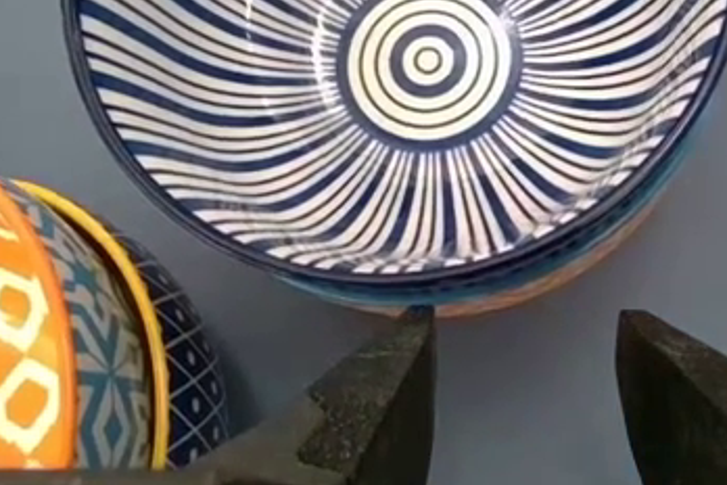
Prompt: 0.06 m forward along the gripper axis — would that still leave it short of the yellow-inside bowl near 84,220?
(A) Yes
(B) No
Response: B

Prompt: What advance is still needed to bring the fingertips level with the top bowl near 400,30?
(A) 0.146 m
(B) 0.276 m
(C) 0.077 m
(D) 0.522 m
Response: C

Prompt: In the left-right direction, how far is the yellow-inside bowl near 84,220 from the fingers?
(A) right 0.090 m
(B) left 0.090 m
Response: B

Prompt: Along the gripper frame's vertical axis, how far is the yellow-inside bowl near 84,220 from where the gripper points? [meters]
Response: Up 0.007 m

